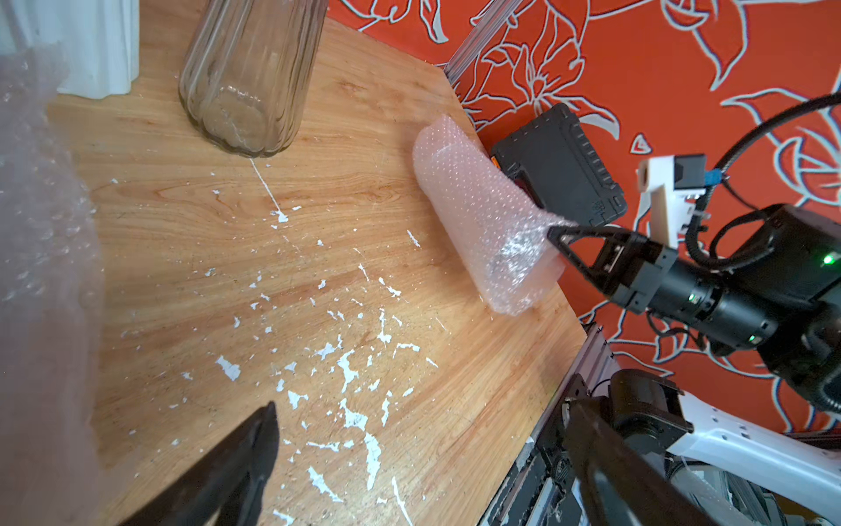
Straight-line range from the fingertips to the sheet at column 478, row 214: 29 cm.
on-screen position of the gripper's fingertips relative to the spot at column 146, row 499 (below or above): Above.
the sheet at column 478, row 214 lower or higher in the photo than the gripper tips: Higher.
